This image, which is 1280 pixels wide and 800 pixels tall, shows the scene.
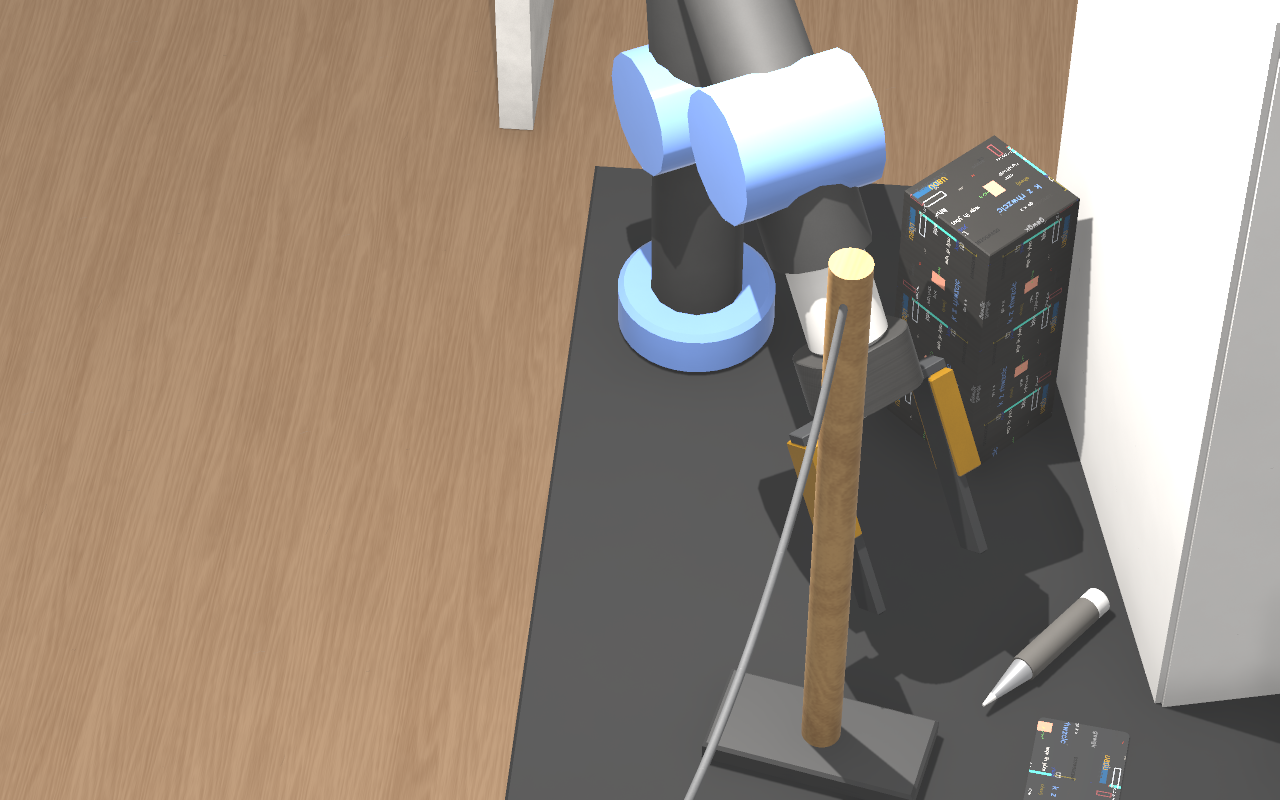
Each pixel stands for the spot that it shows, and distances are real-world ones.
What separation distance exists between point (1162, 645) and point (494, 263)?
1.281m

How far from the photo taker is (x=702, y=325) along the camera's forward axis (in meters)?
2.239

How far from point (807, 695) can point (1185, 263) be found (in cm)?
33.4

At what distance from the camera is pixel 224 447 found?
3063mm

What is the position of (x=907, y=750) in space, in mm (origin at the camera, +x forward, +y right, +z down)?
(2035, 156, 204)

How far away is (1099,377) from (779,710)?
28.9 centimetres

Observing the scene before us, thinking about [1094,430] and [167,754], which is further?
[167,754]

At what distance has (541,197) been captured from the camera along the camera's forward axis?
3276 millimetres

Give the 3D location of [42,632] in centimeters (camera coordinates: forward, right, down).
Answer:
(292.2, -49.9, 19.4)

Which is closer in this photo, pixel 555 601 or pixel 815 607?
pixel 815 607

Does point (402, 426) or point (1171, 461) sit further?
point (402, 426)

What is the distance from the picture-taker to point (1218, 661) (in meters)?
2.050

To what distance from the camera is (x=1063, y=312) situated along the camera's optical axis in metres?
2.160

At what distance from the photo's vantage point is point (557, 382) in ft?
10.224

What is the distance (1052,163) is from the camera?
3308 millimetres

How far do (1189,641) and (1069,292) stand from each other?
0.265 metres

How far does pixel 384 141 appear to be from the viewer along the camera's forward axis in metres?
3.328
